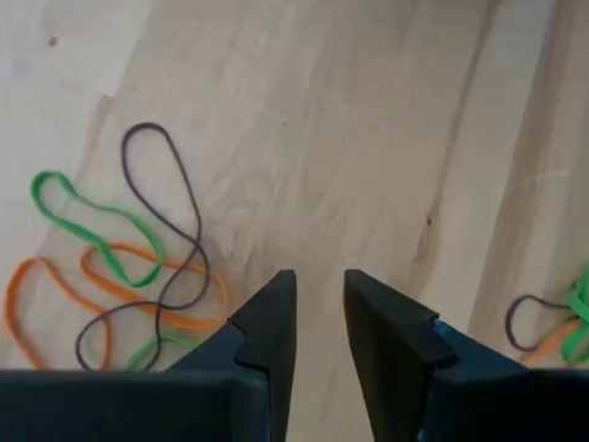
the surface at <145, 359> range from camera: 19.6 cm
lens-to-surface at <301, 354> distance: 21.7 cm
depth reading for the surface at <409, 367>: 6.6 cm
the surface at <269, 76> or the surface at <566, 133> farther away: The surface at <566, 133>
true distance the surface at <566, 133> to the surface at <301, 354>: 23.0 cm
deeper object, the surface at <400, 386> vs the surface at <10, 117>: The surface at <10, 117>
